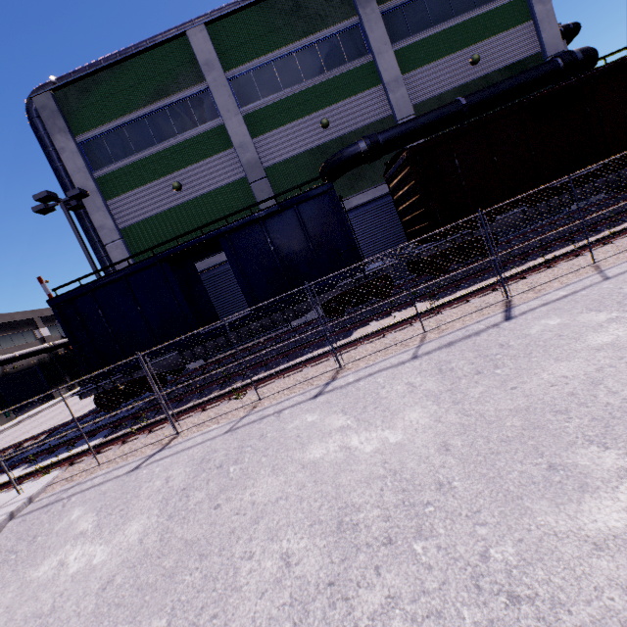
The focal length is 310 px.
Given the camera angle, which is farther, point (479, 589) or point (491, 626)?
point (479, 589)

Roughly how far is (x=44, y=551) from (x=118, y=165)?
1624cm

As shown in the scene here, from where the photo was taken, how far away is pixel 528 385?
14.7 feet

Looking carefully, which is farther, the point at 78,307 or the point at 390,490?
the point at 78,307

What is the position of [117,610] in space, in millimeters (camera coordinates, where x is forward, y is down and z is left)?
(3574, 3390, 2239)

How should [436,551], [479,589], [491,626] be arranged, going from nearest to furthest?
[491,626] < [479,589] < [436,551]

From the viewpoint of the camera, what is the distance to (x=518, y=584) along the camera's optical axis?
2.31m

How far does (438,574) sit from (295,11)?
2093cm

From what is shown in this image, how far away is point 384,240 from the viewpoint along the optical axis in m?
16.8

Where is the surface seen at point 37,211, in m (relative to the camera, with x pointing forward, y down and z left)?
(14.68, -4.79, 12.91)

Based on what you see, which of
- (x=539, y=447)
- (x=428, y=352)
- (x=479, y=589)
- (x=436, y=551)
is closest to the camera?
(x=479, y=589)

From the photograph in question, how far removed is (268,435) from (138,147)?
1656 centimetres

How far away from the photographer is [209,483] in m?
5.12

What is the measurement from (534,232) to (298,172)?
11.4 meters

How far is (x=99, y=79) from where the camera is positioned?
49.7 feet

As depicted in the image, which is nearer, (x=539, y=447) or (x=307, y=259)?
(x=539, y=447)

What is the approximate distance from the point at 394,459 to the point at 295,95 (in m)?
17.2

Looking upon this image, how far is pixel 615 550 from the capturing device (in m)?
2.28

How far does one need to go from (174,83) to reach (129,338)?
12.7m

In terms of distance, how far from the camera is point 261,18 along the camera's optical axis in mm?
15062

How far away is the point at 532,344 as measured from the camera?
5.39 meters

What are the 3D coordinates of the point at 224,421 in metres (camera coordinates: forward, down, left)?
(7.10, 2.45, 2.01)

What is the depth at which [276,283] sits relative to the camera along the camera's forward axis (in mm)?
11531
